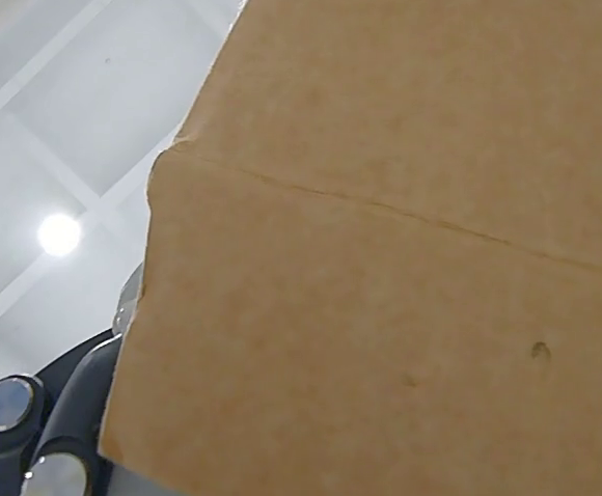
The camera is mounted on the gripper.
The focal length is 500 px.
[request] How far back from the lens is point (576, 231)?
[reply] Seen from the camera, point (576, 231) lies at a depth of 6.8 cm.
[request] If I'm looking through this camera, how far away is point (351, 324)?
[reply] The distance between the lens and point (351, 324) is 6.6 cm.
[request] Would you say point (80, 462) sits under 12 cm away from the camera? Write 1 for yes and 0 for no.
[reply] 1
